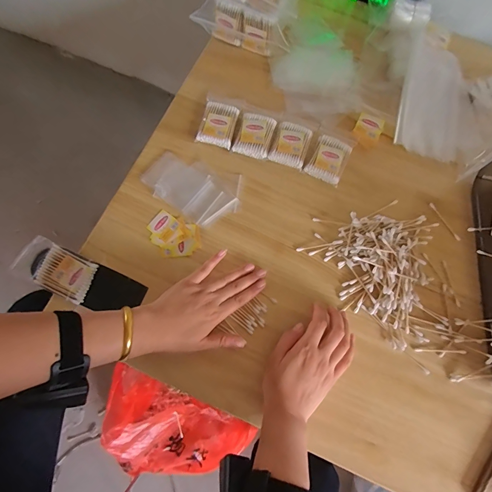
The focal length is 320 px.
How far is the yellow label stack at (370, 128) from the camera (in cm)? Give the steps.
Edge pixels: (375, 116), (362, 145)
True size ≈ 5.1 cm
Size in the image = √((375 − 362)² + (145 − 116)²) = 32 px
Distance = focal length × true size / size in the image = 320 × 5.1 / 32 = 51.0 cm
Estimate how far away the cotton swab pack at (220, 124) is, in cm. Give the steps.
Edge pixels: (223, 103), (212, 144)
True size ≈ 7.2 cm
Size in the image = √((223 − 212)² + (144 − 103)²) = 42 px
Distance = focal length × true size / size in the image = 320 × 7.2 / 42 = 54.9 cm
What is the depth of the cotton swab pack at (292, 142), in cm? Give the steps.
Edge pixels: (296, 123), (283, 164)
True size ≈ 7.1 cm
Size in the image = √((296 − 283)² + (164 − 123)²) = 43 px
Distance = focal length × true size / size in the image = 320 × 7.1 / 43 = 52.8 cm
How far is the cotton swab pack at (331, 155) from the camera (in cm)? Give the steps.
Edge pixels: (337, 135), (318, 179)
True size ≈ 7.8 cm
Size in the image = √((337 − 318)² + (179 − 135)²) = 48 px
Distance = focal length × true size / size in the image = 320 × 7.8 / 48 = 52.0 cm
